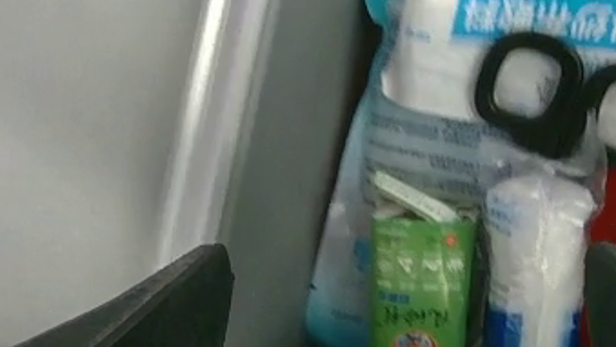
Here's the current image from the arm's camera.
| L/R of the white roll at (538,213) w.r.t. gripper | right |
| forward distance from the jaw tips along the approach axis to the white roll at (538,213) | 37 millimetres |
